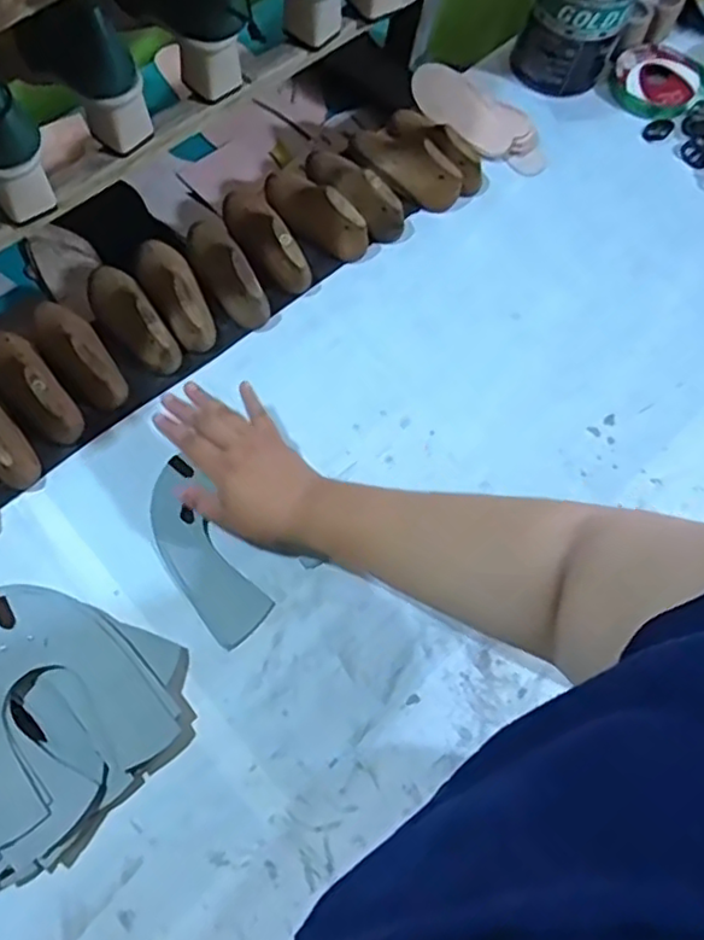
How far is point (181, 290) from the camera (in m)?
0.713
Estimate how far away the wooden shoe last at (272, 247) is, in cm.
76.8
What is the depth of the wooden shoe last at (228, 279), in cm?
74.9
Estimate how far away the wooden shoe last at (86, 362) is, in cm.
70.3
